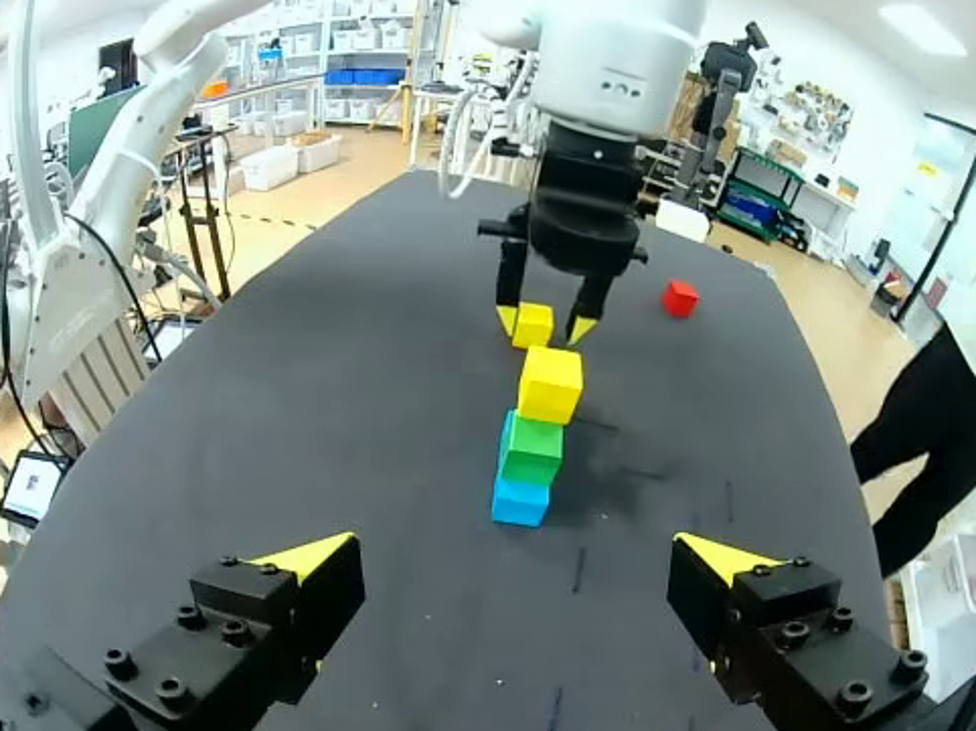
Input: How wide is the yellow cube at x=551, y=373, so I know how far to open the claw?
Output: About 0.033 m, judging by the image.
